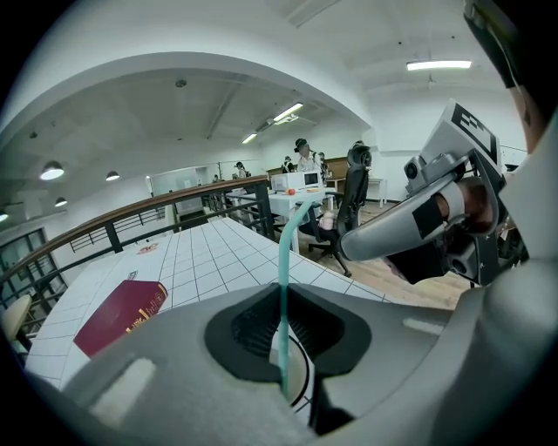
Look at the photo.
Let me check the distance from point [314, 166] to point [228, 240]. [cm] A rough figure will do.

192cm

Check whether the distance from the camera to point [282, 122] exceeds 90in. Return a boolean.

true

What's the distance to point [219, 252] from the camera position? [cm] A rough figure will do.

43cm

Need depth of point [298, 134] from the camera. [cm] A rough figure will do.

445cm

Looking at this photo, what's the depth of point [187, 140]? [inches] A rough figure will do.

169in

